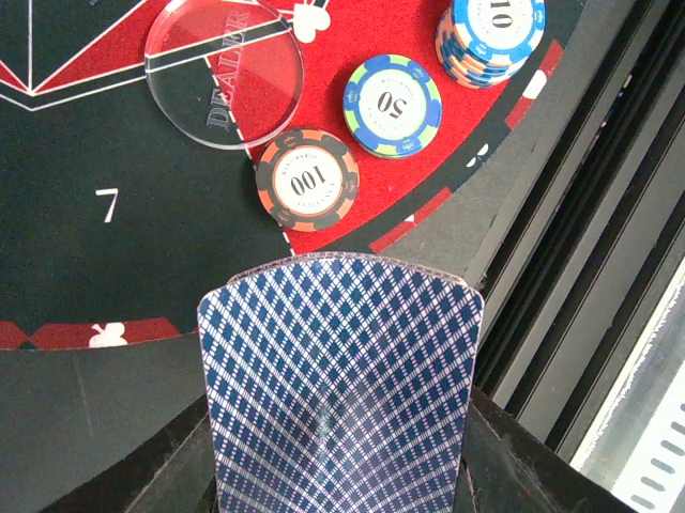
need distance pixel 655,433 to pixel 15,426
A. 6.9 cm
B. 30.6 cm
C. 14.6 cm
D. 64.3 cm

B

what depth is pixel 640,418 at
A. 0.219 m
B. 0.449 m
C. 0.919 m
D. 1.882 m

A

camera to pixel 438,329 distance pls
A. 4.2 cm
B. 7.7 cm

B

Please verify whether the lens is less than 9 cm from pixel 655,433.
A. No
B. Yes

A

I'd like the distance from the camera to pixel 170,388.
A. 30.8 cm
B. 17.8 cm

B

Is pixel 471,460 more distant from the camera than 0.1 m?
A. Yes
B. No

B

